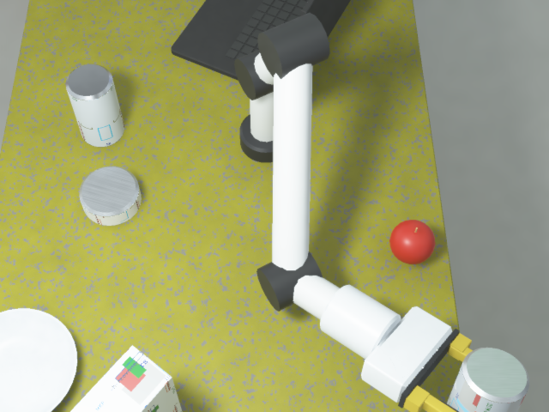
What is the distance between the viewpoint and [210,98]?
1288 mm

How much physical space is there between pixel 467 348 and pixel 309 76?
0.375m

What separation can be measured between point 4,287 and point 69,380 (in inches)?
7.16

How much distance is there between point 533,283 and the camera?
1847mm

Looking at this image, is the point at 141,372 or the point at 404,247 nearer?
the point at 141,372

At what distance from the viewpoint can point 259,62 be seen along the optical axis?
104.2 cm

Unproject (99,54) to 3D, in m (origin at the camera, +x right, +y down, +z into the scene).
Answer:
(-0.286, -0.248, 1.332)

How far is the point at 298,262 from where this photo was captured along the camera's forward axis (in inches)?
40.00

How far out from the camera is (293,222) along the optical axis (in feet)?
3.285

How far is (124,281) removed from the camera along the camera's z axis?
112.2 cm

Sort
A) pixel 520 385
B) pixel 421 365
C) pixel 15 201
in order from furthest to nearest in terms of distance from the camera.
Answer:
pixel 15 201
pixel 421 365
pixel 520 385

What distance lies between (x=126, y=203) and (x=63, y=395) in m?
0.280

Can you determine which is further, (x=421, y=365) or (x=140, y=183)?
(x=140, y=183)

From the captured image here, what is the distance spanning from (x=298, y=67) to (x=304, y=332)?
35.7 centimetres

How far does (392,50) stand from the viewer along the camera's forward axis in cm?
134.3

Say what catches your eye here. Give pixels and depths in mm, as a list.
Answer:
- can (95, 105): 1147 mm

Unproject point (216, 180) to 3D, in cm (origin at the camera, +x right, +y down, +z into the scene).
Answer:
(-8.6, -3.8, 120.8)

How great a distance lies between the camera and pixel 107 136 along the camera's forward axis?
47.83 inches
